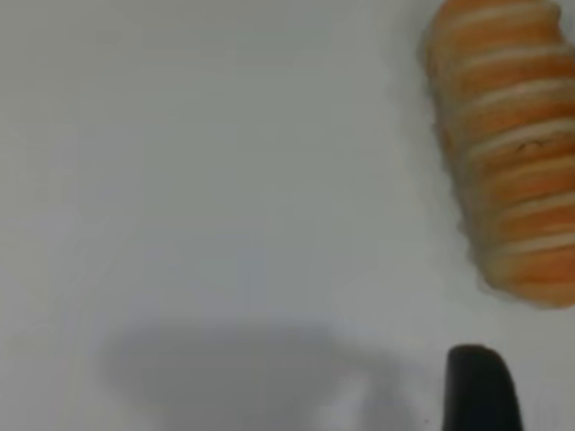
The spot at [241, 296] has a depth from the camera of 36.1 centimeters.
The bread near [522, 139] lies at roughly 33.7 centimeters from the camera.
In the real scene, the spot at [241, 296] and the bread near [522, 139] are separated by 12.6 centimeters, point to point.
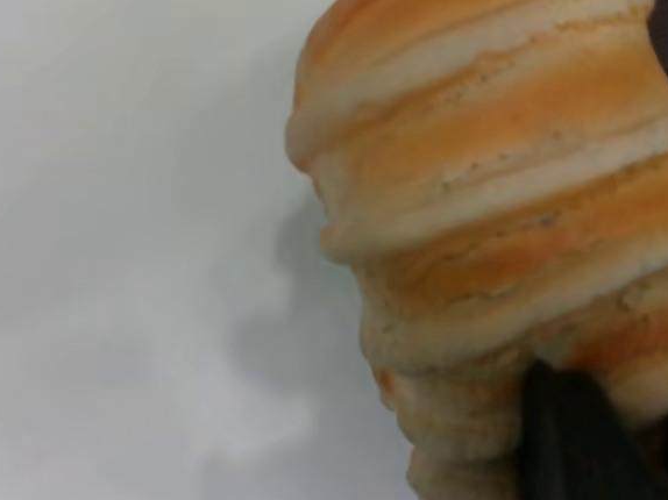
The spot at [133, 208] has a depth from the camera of 28.3 centimeters.
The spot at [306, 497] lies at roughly 25.8 centimeters from the camera.
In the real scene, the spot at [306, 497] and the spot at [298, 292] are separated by 7.5 centimeters, point to point.
